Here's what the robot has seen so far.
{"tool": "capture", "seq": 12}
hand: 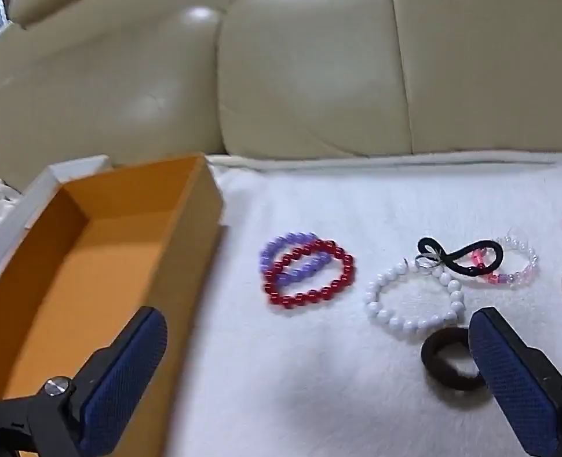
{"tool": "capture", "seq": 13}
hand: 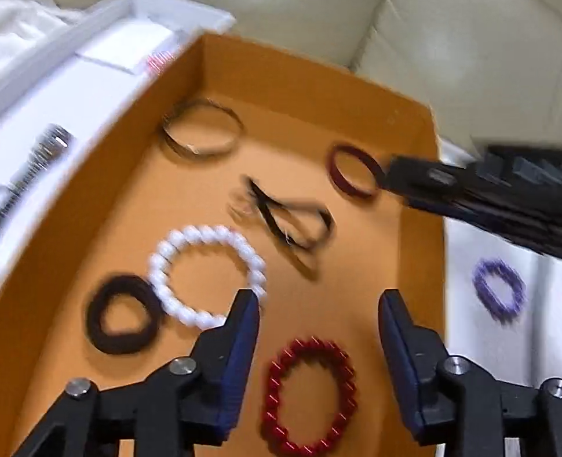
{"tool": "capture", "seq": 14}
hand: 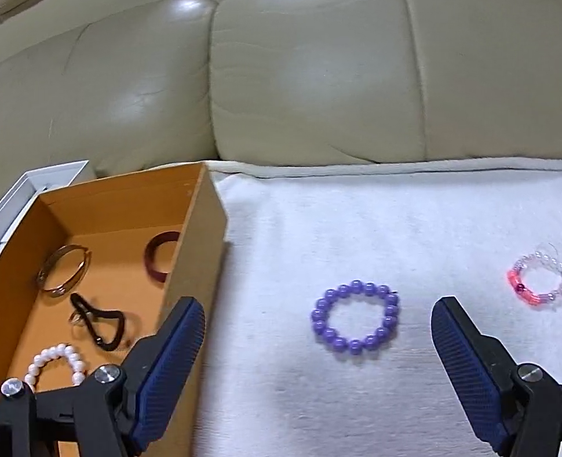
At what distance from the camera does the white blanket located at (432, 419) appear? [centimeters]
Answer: 16.1 cm
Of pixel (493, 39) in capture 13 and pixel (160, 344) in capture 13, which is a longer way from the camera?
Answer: pixel (493, 39) in capture 13
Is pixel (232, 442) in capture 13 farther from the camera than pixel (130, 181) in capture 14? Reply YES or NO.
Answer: NO
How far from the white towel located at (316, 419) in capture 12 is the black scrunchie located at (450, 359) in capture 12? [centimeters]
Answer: 8.8 cm
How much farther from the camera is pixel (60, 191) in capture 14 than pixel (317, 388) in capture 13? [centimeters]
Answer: 11.7 cm
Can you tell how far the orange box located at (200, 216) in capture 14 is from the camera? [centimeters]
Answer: 24.4 cm
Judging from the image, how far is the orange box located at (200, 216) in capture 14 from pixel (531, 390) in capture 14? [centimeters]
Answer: 22.0 cm
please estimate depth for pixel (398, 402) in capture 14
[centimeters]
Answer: 17.3 cm
